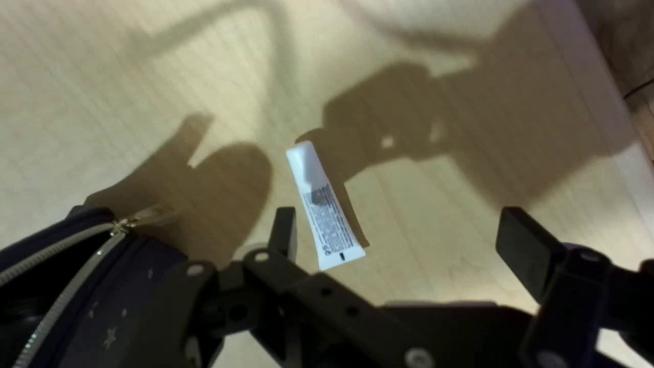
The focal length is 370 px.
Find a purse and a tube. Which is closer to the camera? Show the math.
Purse: pixel (102, 312), depth ≈ 13.3 cm
Tube: pixel (325, 206), depth ≈ 19.3 cm
Comparison: 13.3 < 19.3
Closer: purse
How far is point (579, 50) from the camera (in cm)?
19.0
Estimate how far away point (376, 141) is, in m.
0.195
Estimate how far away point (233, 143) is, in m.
0.192
